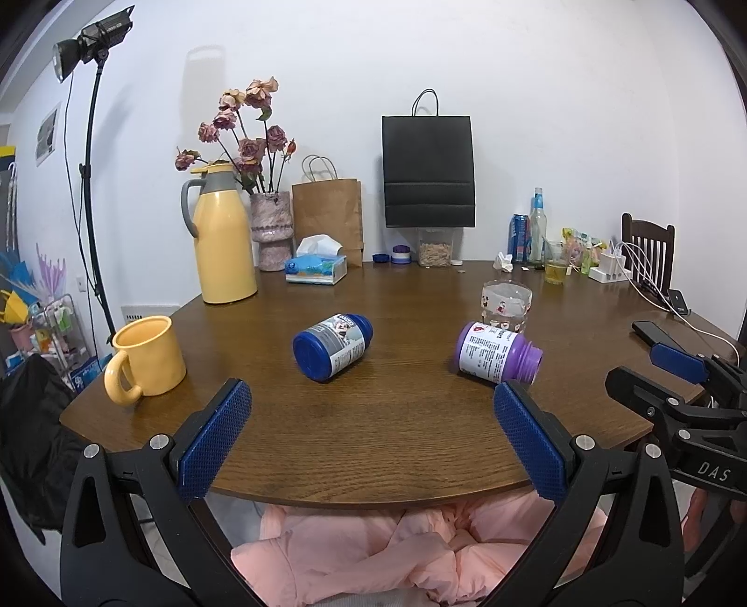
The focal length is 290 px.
### In a top-bottom mirrored copy of this photo, which side shows the yellow mug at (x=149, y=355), right or left?
a) left b) right
a

### Suppose the yellow mug is pushed on its left side, camera view. Does it slide toward the purple bottle at (x=496, y=355)?
a) yes b) no
a

### If the image is rotated 180 degrees, which side of the purple bottle at (x=496, y=355) does the blue-capped jar end up on: right or left?
a) left b) right
b

